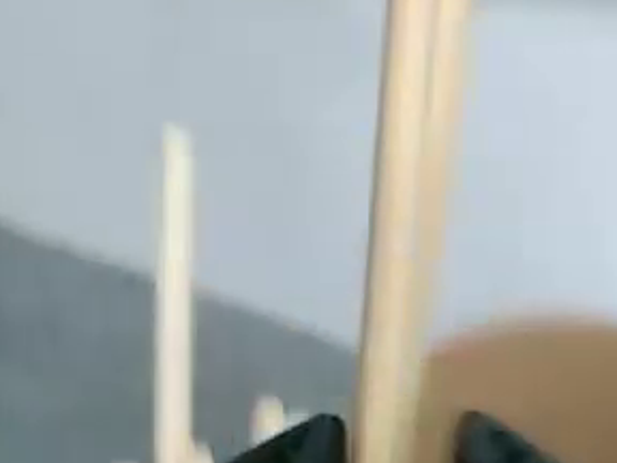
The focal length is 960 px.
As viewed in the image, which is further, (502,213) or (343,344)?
(343,344)

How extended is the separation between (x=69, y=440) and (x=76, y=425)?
0.036 feet

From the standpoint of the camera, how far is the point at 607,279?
0.406 metres

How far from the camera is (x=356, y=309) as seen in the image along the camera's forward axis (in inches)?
19.70

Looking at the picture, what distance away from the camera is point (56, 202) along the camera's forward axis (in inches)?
24.47

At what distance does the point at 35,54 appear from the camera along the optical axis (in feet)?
1.901

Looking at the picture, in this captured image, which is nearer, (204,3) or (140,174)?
(204,3)

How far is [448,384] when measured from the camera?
0.575ft

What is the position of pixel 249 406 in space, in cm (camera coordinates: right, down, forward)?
(-2.8, 8.4, 46.7)

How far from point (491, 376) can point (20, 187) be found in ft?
1.674

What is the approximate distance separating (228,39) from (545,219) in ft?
0.600

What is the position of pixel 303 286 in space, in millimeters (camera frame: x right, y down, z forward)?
(-3, 29, 519)

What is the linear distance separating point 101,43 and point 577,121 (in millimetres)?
275

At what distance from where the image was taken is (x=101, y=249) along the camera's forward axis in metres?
0.611

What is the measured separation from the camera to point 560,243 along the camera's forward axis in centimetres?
41.4

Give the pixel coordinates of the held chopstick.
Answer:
(408,174)

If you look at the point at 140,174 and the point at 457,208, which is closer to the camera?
the point at 457,208

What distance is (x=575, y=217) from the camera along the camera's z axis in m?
0.405
